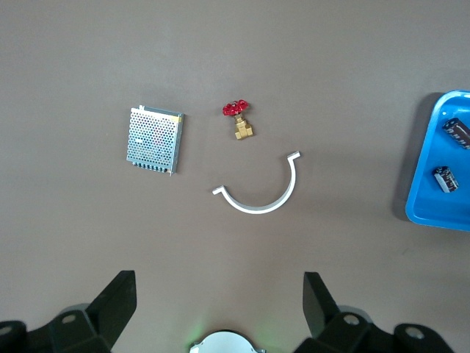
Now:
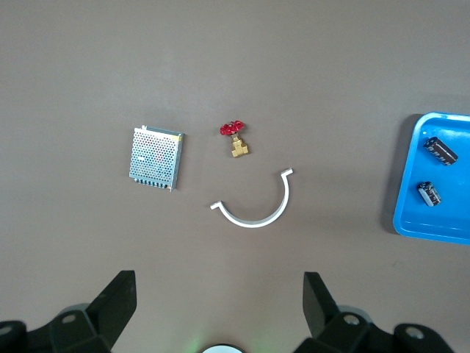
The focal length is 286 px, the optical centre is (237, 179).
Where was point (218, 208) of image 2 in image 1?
[221, 193]
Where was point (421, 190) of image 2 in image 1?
[437, 175]
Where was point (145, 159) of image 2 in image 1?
[143, 141]
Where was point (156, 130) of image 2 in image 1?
[154, 110]
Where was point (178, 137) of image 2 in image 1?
[177, 118]
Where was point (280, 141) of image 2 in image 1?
[287, 122]
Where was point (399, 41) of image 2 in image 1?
[422, 10]
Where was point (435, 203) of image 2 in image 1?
[451, 189]
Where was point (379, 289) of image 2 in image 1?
[387, 277]
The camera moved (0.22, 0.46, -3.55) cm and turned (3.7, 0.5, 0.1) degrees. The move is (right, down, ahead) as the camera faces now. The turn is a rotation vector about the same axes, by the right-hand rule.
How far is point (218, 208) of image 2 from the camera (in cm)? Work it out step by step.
Same point in image 1: (221, 193)
Lens distortion: small
Without the rotation = (221, 193) rotated by (-3.7, -0.5, -0.1) degrees = (218, 212)
Disparity in y = 212 − 208 = 4 px, too small to triangulate
Depth by eye ≈ 66.4 cm
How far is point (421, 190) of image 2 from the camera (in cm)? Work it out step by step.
Same point in image 1: (437, 175)
Lens distortion: small
Without the rotation = (437, 175) rotated by (-3.7, -0.5, -0.1) degrees = (434, 193)
Disparity in x = 434 − 421 = 13 px
Pixels from centre = 434 − 237 = 197 px
Depth = (focal length × move right − pixels from centre × move ahead) / disparity = (286 × 0.22 − 197 × (-3.55)) / 13 = (62.92 − (-699.35)) / 13 = 762.27 / 13 = 58.6 cm
